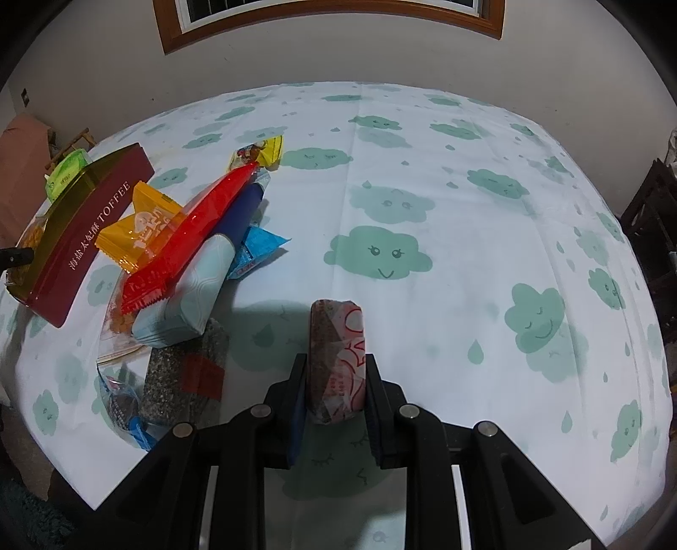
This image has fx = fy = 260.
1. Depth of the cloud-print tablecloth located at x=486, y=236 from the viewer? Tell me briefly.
Somewhere near 0.170m.
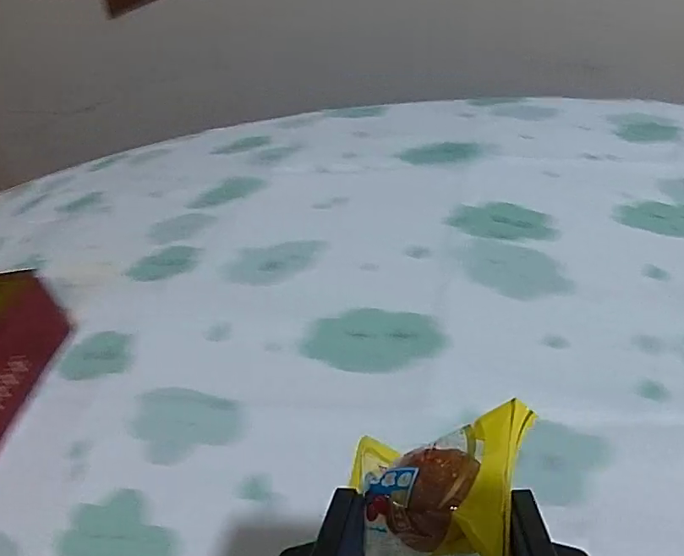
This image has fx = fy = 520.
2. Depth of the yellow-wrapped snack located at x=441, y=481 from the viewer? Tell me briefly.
Somewhere near 0.100m.
